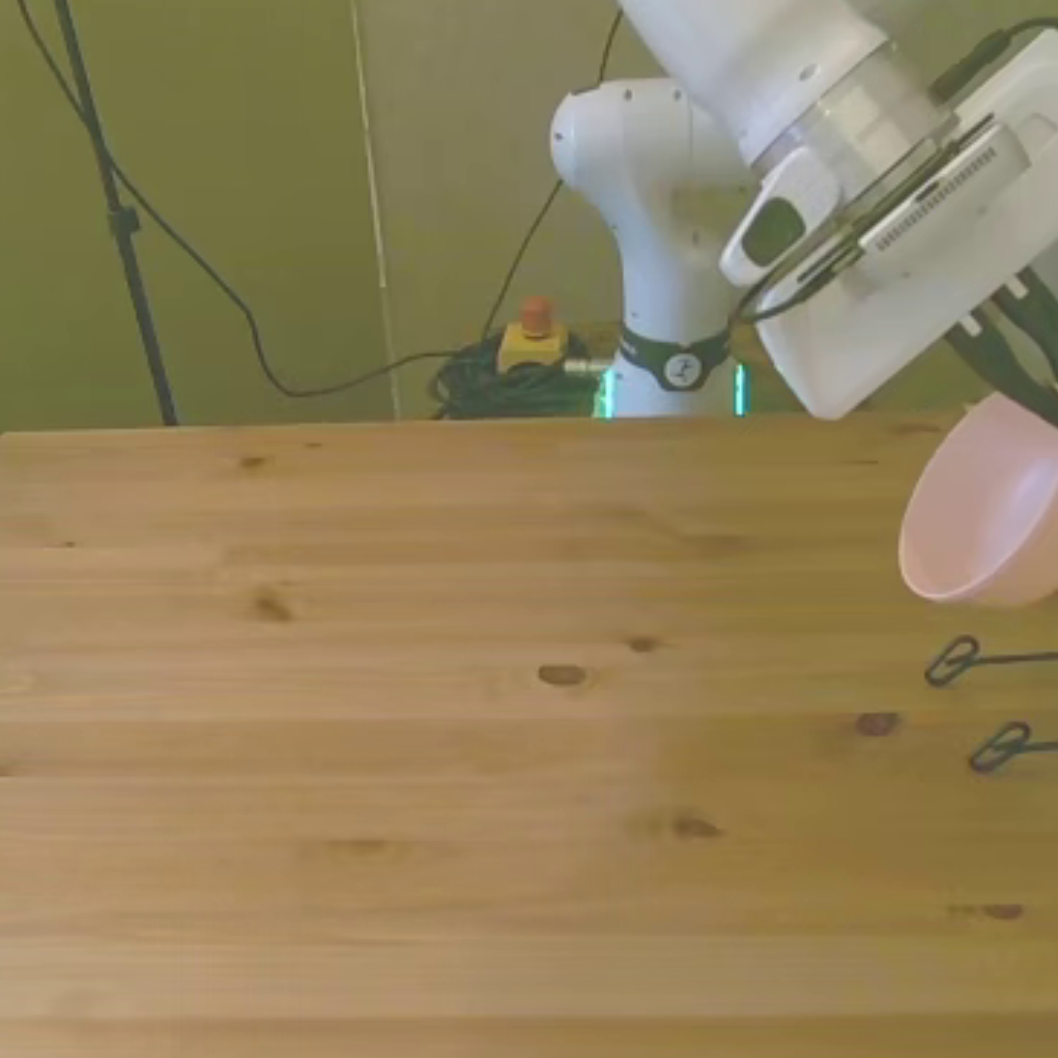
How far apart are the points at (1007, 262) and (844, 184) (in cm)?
9.0
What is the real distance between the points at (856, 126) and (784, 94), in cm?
3.6
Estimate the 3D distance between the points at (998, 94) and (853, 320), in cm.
12.0
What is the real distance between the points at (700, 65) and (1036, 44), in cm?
15.8
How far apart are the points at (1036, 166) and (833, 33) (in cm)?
11.5
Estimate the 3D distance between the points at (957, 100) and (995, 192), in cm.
5.0
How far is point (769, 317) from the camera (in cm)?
56.5
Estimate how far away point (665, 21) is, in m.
0.542
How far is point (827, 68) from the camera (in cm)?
52.4
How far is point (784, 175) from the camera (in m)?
0.542
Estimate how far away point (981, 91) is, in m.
0.549
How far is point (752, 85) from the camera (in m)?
0.537
